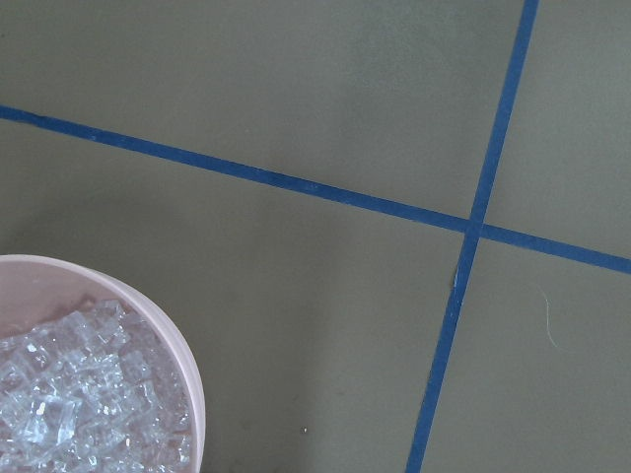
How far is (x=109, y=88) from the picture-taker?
1.129 ft

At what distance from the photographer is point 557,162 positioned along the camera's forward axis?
32.6 centimetres

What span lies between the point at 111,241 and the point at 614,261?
0.366m

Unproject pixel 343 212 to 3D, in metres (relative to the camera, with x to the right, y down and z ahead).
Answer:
(0.020, -0.017, 0.333)

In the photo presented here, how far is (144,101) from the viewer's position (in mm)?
343

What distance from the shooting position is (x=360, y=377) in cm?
33.0

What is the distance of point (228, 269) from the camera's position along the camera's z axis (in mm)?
337

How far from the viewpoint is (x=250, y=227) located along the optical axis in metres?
0.336

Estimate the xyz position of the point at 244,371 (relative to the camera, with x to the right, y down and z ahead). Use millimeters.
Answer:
(-53, 100, 334)

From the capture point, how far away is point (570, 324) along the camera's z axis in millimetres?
323

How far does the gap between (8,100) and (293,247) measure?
247mm

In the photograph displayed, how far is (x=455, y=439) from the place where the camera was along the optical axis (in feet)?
1.069

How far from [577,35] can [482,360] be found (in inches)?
9.57

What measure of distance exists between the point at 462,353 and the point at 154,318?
212 millimetres

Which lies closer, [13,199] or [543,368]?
[543,368]

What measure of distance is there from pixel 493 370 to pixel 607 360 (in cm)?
8.0

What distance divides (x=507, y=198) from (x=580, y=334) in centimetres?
10.9

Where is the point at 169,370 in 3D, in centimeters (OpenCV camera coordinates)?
(-9.8, 8.9, 30.2)

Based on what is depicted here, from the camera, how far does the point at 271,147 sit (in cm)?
33.7
